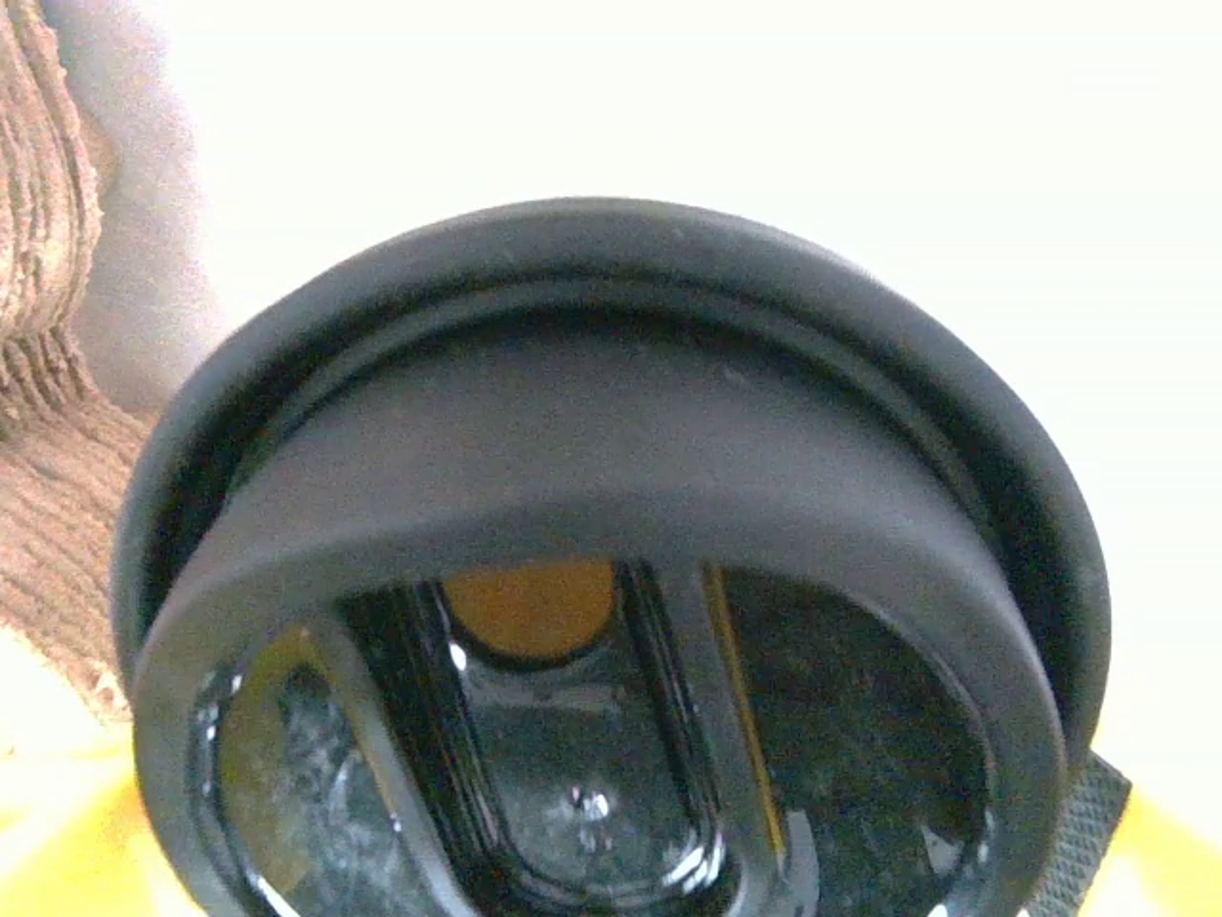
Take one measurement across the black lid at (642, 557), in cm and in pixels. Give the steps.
Physical span ≈ 9.3 cm
Edge pixels: (117, 557), (1102, 557)
Span in pixels = 1102 - 117 = 985 px
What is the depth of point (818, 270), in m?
0.062
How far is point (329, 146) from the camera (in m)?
0.150
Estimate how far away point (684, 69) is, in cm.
14.1
